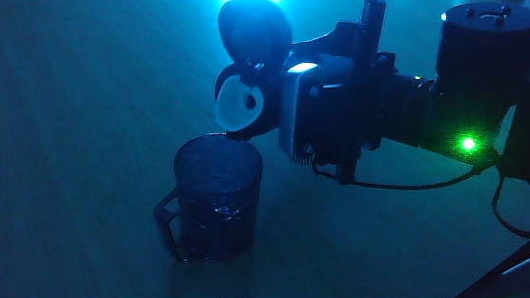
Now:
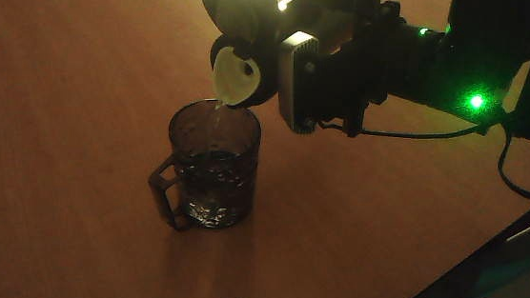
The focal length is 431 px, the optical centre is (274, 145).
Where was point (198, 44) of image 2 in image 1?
[203, 78]
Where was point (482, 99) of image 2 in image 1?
[474, 141]
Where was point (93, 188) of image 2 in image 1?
[98, 218]
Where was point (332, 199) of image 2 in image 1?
[331, 231]
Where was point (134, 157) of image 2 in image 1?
[139, 188]
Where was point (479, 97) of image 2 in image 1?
[470, 139]
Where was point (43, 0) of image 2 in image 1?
[54, 34]
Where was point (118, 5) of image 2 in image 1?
[126, 39]
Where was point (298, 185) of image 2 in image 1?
[298, 216]
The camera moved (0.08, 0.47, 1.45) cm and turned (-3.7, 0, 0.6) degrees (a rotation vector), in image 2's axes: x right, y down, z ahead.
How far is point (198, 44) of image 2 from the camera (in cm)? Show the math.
Match in image 1: (203, 78)
Lens distortion: small
Without the rotation = (203, 78) rotated by (3.7, 0, -0.6) degrees = (201, 50)
Disparity in y = 50 - 44 = 6 px, too small to triangulate
Depth ≈ 63.8 cm
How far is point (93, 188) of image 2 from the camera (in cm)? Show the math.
Match in image 1: (98, 218)
Lens distortion: small
Without the rotation = (98, 218) rotated by (3.7, 0, -0.6) degrees = (100, 191)
Disparity in x = 100 - 93 = 7 px, too small to triangulate
Depth ≈ 43.7 cm
